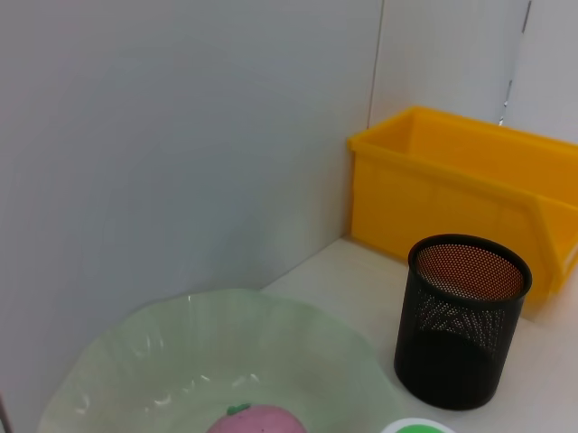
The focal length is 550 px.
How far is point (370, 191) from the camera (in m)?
0.560
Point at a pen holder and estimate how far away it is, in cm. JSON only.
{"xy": [465, 320], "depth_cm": 36.6}
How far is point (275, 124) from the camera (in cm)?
45.4
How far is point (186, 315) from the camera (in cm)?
41.6
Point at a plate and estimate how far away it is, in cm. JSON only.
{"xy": [181, 361], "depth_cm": 40.9}
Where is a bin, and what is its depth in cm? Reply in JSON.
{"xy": [469, 180], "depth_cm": 47.9}
